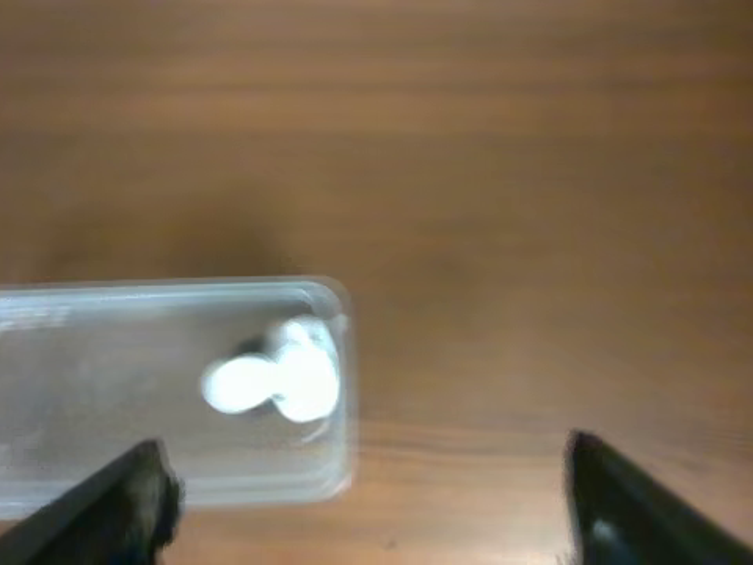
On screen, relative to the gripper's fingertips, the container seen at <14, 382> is higher.
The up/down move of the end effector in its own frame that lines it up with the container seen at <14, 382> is 172 mm down.
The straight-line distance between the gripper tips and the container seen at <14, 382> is 412 mm.
